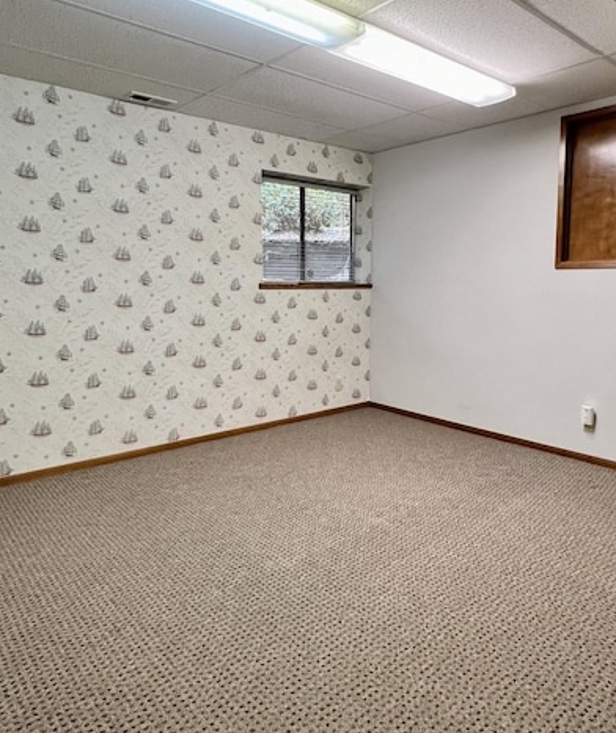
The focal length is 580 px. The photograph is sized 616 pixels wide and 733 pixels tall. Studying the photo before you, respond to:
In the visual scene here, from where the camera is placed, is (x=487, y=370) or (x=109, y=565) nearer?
(x=109, y=565)

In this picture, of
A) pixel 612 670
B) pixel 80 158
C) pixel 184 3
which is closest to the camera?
pixel 612 670

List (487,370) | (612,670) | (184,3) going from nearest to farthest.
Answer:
(612,670) < (184,3) < (487,370)

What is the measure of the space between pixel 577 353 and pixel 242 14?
286 centimetres

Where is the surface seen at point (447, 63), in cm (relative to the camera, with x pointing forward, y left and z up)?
(311, -73, 156)

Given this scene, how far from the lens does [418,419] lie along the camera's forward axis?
5042 mm

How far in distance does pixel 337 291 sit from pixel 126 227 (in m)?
1.94

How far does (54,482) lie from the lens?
142 inches

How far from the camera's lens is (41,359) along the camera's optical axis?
12.1ft

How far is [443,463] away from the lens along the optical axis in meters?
3.87

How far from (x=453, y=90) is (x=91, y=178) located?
2276mm

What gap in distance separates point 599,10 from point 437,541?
7.94ft

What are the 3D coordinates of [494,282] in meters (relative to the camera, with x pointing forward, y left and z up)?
(4.39, -1.42, 0.62)

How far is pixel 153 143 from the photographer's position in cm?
406

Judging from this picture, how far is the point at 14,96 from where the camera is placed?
351 centimetres

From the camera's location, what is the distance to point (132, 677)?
1773 millimetres

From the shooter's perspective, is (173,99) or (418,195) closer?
(173,99)

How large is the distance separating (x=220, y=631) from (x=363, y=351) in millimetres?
3749

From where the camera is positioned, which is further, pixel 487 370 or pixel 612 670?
pixel 487 370

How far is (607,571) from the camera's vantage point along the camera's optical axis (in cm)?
237

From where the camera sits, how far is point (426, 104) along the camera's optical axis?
3.85 metres

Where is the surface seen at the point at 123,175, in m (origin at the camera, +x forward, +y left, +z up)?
(3.94, 1.20, 1.23)

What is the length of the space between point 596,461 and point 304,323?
8.33 ft
